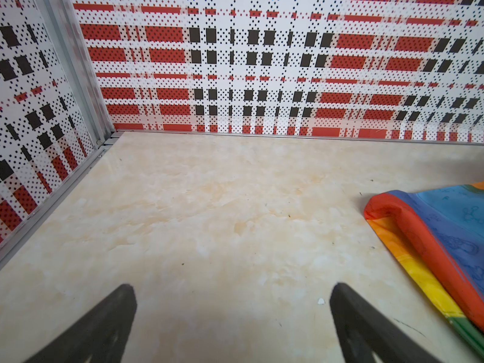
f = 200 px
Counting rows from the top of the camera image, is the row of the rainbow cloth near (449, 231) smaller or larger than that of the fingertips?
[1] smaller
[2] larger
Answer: 1
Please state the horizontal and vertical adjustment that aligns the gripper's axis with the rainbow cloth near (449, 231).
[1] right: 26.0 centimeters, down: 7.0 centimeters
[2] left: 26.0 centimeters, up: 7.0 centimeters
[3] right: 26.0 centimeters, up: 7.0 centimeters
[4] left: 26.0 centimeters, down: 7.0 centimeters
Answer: 1
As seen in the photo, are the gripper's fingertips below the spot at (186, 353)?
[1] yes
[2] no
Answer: 2
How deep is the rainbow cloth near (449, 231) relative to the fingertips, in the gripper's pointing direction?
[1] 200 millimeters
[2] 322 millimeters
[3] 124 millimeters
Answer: 3
